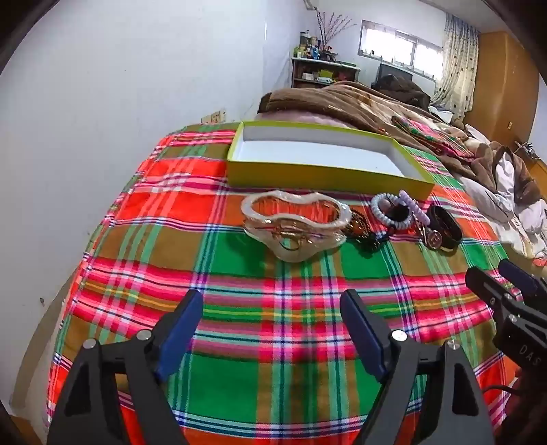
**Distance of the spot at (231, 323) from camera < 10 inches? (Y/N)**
Y

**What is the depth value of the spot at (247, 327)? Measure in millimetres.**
142

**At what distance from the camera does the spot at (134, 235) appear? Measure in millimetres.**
186

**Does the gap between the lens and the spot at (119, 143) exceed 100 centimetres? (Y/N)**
N

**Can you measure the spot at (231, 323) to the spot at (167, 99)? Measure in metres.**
1.064

